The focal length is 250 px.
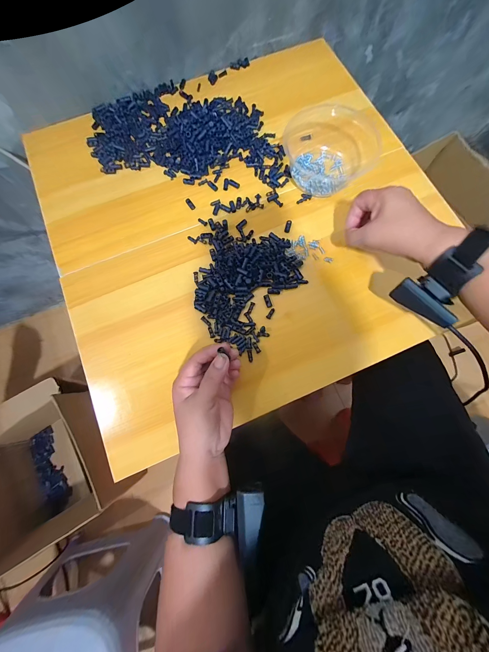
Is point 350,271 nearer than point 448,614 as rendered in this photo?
No

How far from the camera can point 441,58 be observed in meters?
0.659

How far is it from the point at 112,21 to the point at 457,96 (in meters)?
0.963

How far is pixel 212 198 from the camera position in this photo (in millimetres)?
408

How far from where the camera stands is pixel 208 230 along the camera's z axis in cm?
39.2

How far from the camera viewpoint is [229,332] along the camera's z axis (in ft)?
1.154

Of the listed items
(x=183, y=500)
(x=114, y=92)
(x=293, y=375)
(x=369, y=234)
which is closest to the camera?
(x=183, y=500)

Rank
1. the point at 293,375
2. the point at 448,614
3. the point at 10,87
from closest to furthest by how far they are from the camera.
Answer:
the point at 448,614
the point at 293,375
the point at 10,87

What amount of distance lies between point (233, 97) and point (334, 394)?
76.1 centimetres

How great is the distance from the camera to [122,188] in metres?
0.425

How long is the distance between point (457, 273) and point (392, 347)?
0.453ft

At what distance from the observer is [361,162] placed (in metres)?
0.426

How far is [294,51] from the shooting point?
49.0cm

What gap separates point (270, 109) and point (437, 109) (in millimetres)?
717

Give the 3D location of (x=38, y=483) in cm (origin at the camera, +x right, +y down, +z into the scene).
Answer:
(-60.4, 46.2, 74.6)

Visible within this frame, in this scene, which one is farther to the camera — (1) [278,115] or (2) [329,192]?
(1) [278,115]

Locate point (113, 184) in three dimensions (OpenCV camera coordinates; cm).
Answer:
(-22.0, -23.7, 42.6)

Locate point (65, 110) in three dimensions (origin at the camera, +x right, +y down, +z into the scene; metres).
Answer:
(-0.316, -0.380, 0.449)

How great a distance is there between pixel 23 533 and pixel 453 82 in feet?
5.765

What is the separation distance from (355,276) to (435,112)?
0.870 meters

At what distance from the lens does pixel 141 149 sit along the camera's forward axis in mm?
434

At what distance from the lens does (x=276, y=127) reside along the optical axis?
0.447m

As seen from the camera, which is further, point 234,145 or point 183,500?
point 234,145
